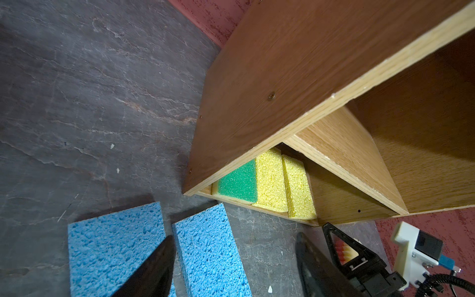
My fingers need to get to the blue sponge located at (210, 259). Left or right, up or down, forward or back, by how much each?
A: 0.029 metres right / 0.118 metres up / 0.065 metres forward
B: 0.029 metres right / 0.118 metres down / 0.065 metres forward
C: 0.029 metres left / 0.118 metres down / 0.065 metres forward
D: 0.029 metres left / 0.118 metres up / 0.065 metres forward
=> C
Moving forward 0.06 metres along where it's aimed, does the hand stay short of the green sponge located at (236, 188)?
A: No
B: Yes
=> B
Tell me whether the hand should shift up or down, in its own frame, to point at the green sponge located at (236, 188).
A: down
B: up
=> A
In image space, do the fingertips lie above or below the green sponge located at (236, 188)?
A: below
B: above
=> A
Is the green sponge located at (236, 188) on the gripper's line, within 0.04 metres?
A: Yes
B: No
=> B
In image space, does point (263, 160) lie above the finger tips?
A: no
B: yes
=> B
